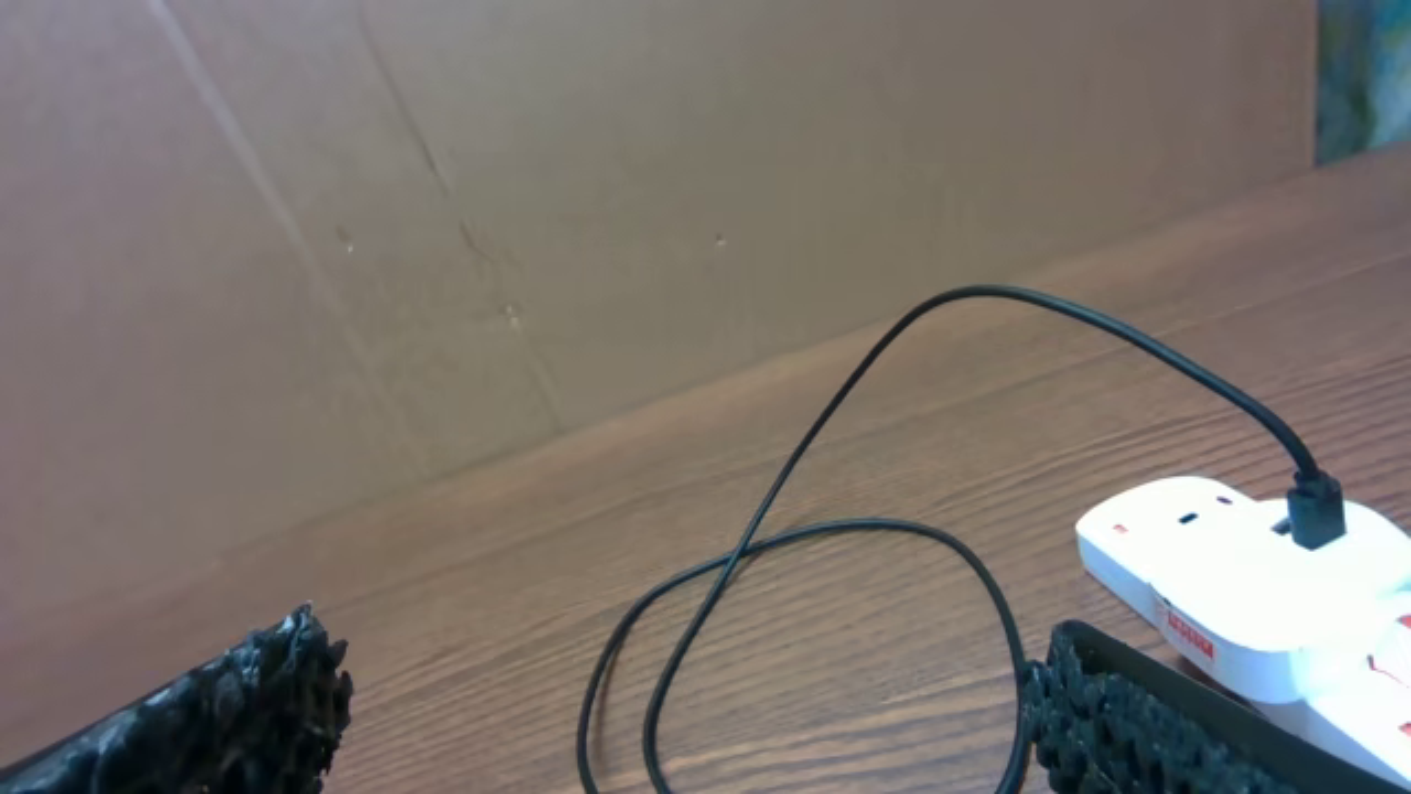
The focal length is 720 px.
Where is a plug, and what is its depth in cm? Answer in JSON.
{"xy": [1315, 495], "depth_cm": 21.5}
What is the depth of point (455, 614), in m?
0.467
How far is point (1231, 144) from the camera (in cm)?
56.2
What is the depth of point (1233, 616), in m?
0.216
